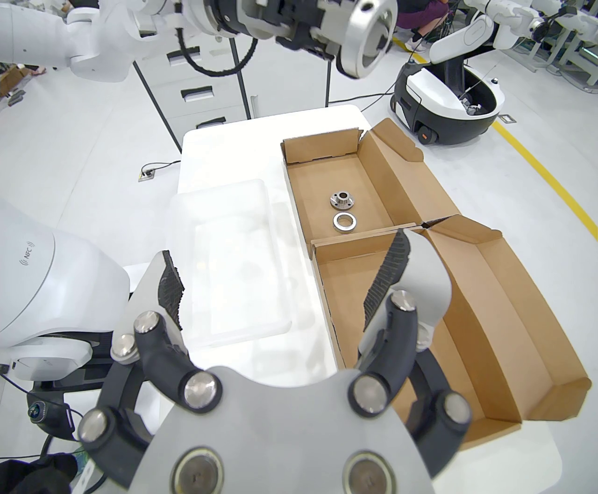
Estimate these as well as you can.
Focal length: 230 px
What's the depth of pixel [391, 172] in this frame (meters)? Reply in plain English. The range from the camera to pixel [391, 172] is 0.503 meters.
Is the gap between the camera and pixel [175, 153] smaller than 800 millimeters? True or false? false
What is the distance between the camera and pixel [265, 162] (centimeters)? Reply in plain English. The range from the camera to pixel [265, 162] is 63.6 centimeters.
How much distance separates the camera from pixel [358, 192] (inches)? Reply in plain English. From where the picture was taken, pixel [358, 192] is about 21.8 inches away.
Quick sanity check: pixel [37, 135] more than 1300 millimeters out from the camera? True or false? true
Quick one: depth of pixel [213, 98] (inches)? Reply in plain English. The z-distance from the camera to pixel [213, 98] is 37.0 inches.
